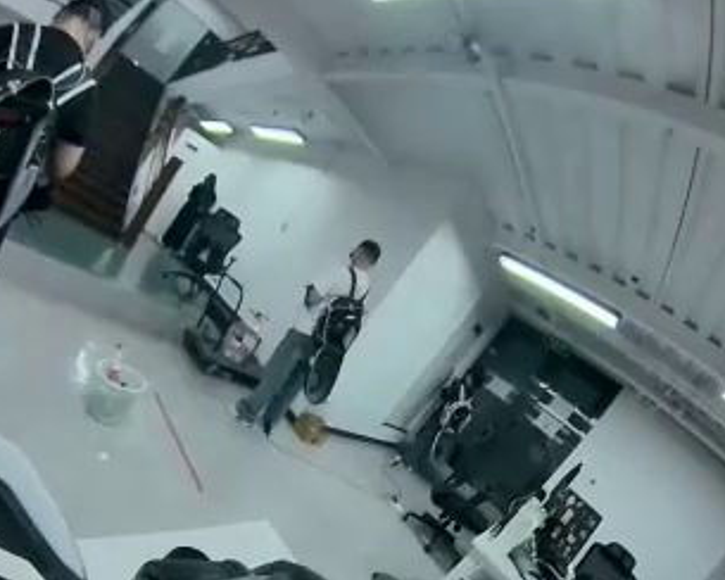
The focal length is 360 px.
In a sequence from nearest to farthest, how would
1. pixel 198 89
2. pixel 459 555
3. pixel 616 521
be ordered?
pixel 459 555
pixel 616 521
pixel 198 89

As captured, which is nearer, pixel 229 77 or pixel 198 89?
pixel 229 77

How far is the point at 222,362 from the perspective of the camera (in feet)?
9.899

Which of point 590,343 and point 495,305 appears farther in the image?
point 495,305

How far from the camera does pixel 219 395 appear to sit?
2681 millimetres

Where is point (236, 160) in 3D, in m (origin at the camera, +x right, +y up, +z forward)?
(-1.966, 2.166, 5.757)

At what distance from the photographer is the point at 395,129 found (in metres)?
3.417

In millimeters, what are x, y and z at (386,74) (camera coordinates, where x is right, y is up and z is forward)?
(176, 1483, 2461)

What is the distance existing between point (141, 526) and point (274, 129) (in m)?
4.413

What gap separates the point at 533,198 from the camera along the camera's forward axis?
2.967 m

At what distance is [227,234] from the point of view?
389.9 cm

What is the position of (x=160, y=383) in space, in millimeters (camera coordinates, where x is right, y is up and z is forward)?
(-1420, -597, 2229)

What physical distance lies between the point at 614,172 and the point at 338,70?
81.57 inches

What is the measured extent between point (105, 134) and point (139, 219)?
206.5 cm

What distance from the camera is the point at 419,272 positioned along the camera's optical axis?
3.361 meters

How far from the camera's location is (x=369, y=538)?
2112 mm

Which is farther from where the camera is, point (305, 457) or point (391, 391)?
point (391, 391)

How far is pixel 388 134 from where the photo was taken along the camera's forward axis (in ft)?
11.735

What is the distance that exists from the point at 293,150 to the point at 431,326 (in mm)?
3031

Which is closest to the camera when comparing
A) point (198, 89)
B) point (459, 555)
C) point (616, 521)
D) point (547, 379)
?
point (459, 555)

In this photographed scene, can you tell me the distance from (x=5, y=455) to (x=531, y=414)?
4938mm

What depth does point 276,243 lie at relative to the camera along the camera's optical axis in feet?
14.090

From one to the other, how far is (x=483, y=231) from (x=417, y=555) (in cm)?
310.1
